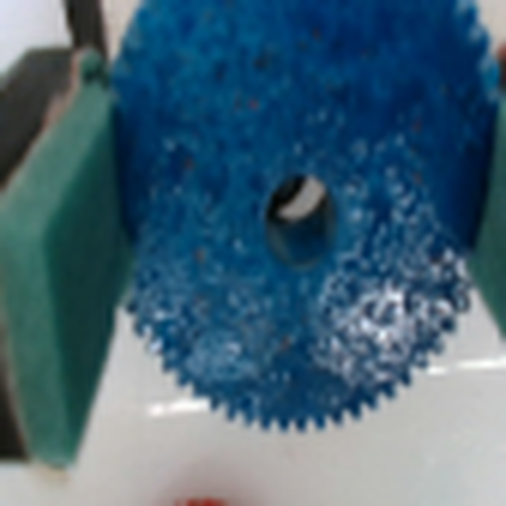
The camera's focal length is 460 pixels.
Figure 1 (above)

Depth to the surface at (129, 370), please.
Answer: 32.3 centimeters
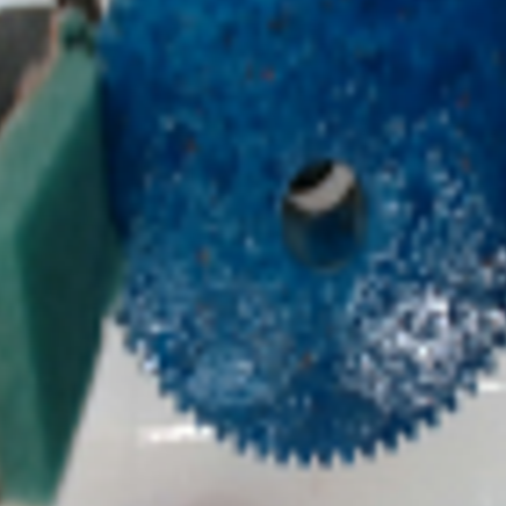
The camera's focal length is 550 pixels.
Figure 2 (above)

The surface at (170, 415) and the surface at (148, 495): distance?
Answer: 7.0 centimeters
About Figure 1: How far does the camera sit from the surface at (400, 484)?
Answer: 34.6 centimeters
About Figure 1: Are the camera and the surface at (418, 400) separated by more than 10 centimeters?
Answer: yes
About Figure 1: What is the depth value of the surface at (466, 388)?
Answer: 32.2 centimeters
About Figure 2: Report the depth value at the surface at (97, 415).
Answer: 33.3 centimeters
